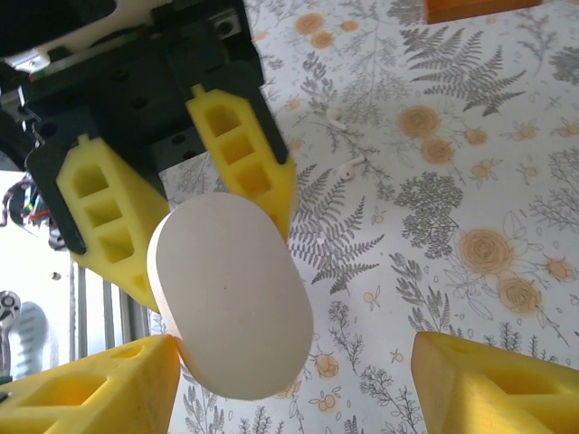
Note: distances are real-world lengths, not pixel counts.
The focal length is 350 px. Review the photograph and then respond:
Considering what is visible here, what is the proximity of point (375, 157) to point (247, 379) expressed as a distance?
0.974ft

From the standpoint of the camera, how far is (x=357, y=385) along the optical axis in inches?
10.81

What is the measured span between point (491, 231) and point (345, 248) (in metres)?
0.13

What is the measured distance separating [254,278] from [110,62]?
91 mm

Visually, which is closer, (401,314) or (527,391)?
(527,391)

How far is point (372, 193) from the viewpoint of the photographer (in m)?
0.34

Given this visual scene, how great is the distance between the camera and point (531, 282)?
0.906 ft

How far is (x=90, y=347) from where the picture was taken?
1.121 feet

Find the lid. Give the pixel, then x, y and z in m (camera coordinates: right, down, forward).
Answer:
[231,294], at (-0.017, 0.021, 0.096)

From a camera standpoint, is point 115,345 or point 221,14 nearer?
point 221,14

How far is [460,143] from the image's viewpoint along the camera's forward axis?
0.34 metres

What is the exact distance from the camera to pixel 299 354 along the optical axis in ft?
0.33

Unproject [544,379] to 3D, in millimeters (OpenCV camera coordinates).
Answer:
(48, 31, 67)

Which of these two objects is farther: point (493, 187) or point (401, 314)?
point (493, 187)

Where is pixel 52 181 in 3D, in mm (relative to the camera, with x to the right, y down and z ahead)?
(-79, -12, 116)

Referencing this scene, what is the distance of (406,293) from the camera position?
0.969 ft

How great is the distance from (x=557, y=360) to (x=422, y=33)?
36.0 centimetres

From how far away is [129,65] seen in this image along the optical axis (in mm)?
123
